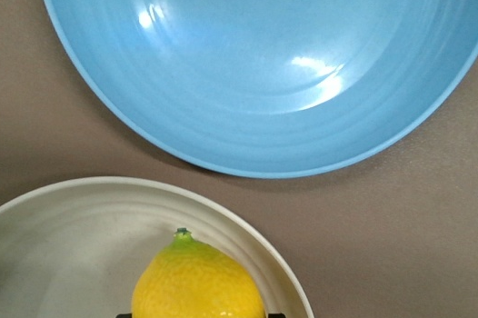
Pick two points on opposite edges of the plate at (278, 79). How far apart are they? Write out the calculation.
True size ≈ 15.8 cm
Edge pixels: (84, 79), (461, 79)
Size in the image = 461 - 84 = 377 px
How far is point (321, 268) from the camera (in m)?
0.19
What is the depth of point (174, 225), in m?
0.17
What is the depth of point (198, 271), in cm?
13.8
